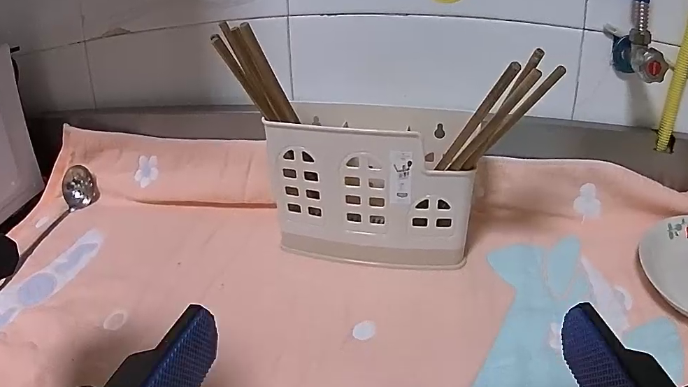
Direction check: does moving the cream plastic utensil caddy at (366, 196) to the spoon at (78, 183) mean going left or right in the image?
left
Is the cream plastic utensil caddy at (366, 196) too broad to fit between fingers with a 30cm opening? Return a boolean.
false
